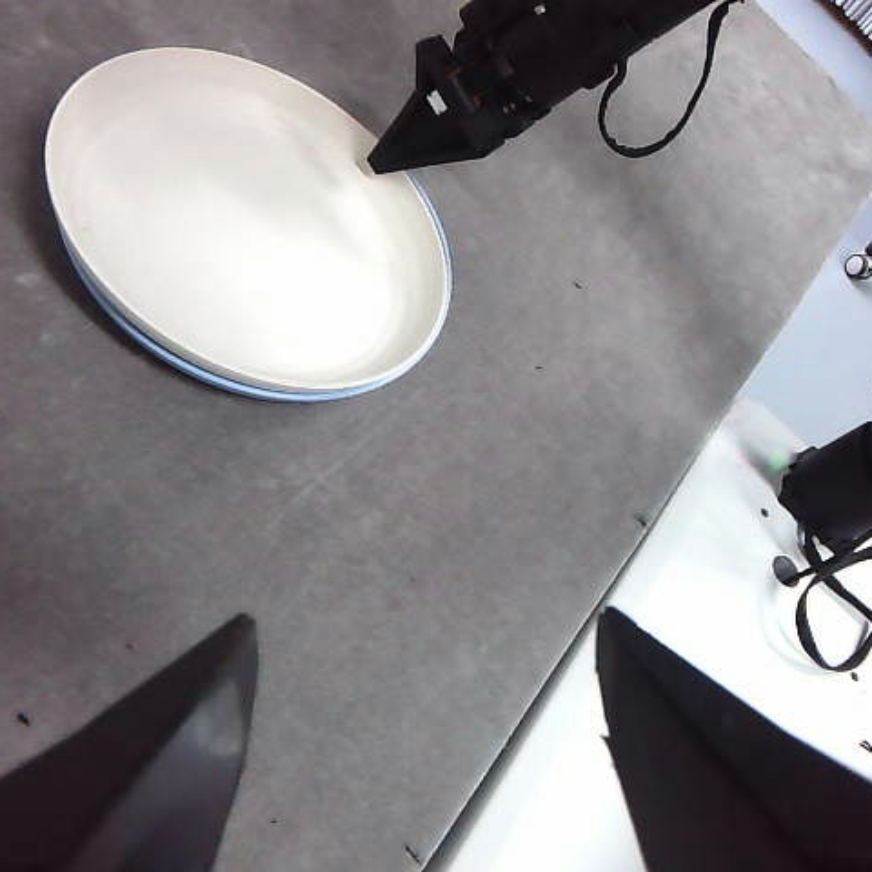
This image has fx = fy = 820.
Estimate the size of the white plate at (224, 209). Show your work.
Physical span ~ 20.7 cm
Edges: (53, 117), (436, 333)
Span in pixels = sqrt((436 - 53)**2 + (333 - 117)**2) = 440 px
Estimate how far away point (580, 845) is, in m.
0.373
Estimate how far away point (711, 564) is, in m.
0.484
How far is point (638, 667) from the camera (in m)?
0.100
